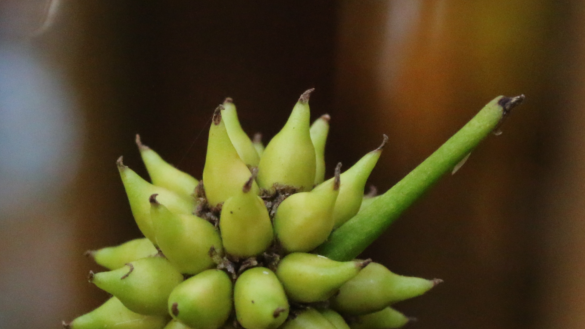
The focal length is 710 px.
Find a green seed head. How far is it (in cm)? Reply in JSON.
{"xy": [247, 266], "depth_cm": 4.3}
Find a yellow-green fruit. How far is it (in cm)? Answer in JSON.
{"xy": [378, 290], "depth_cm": 4.4}
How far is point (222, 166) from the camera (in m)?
0.04
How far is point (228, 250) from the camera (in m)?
0.04
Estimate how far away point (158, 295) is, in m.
0.04
